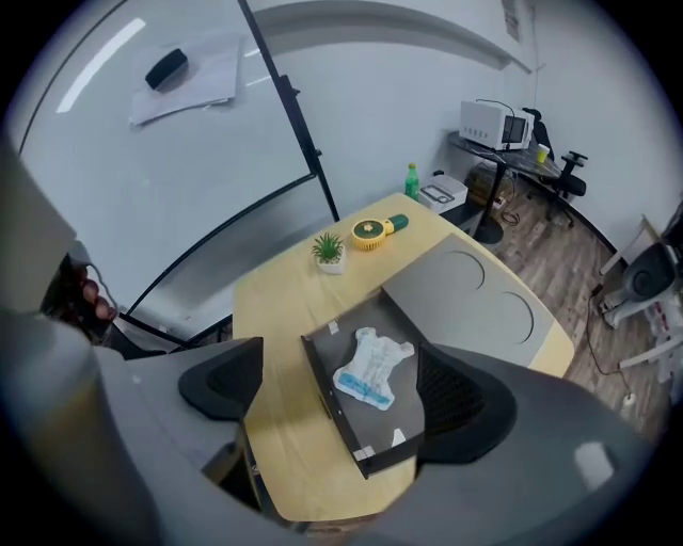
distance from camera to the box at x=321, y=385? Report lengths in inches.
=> 8.1 in.
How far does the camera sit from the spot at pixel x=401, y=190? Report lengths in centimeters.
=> 106.1 cm.
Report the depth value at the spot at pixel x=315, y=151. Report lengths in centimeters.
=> 44.1 cm.
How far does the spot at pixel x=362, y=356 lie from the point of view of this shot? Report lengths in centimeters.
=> 21.8 cm.
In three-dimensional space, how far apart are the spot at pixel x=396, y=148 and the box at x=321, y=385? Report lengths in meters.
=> 1.148 m.
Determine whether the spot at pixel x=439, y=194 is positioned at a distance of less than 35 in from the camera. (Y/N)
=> Y.
